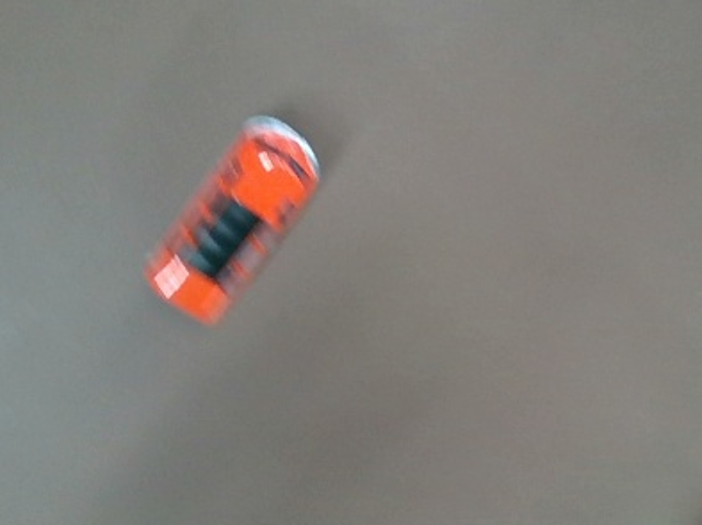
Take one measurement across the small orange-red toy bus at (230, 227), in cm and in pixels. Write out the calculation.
True size: about 12.6 cm
Endpoints: (175, 305), (296, 134)
Size in the image = sqrt((296 - 175)^2 + (305 - 134)^2) = 209 px
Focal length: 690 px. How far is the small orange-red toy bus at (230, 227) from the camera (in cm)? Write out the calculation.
Distance from the camera = focal length * true size / size in the image = 690 * 12.6 / 209 = 41.6 cm
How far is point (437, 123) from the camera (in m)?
0.440
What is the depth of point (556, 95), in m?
0.445
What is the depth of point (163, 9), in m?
0.393
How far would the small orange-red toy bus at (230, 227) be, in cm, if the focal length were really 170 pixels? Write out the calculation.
Distance from the camera = focal length * true size / size in the image = 170 * 12.6 / 209 = 10.2 cm
